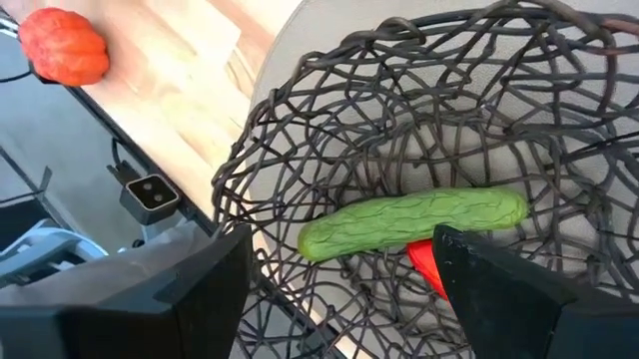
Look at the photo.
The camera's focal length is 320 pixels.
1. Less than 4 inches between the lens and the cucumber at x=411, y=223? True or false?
False
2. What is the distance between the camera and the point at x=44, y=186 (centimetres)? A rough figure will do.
205 centimetres
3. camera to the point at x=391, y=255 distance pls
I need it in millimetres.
285 millimetres
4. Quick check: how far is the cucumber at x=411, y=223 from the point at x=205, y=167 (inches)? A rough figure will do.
9 inches
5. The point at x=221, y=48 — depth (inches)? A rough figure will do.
12 inches
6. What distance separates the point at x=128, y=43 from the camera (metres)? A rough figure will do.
0.36 metres
